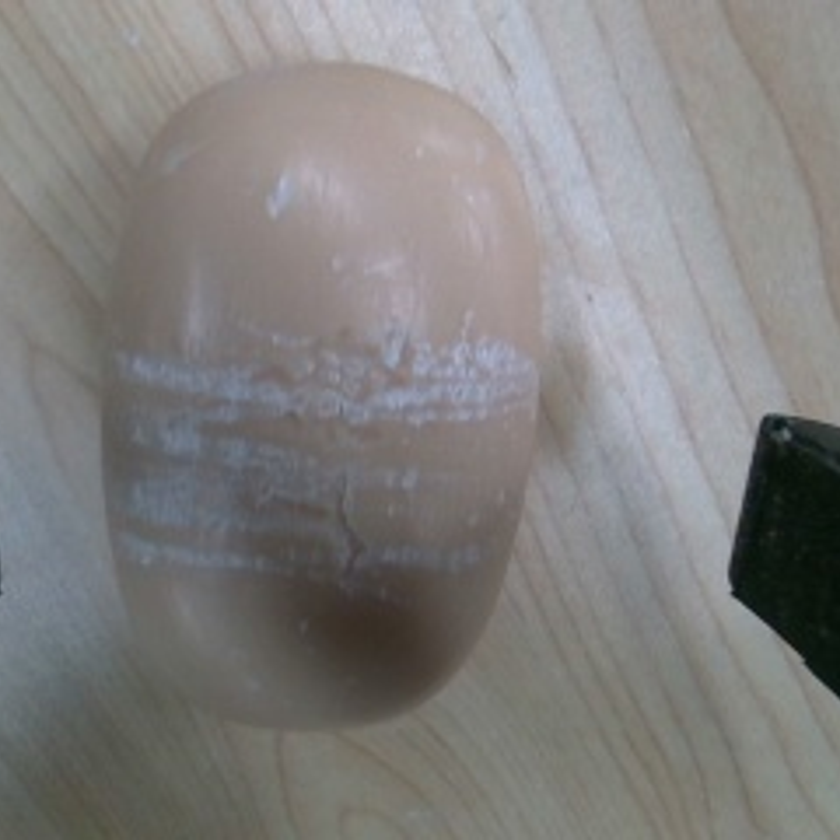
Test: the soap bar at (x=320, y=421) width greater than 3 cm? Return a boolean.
true

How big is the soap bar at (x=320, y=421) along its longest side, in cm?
8.0 cm

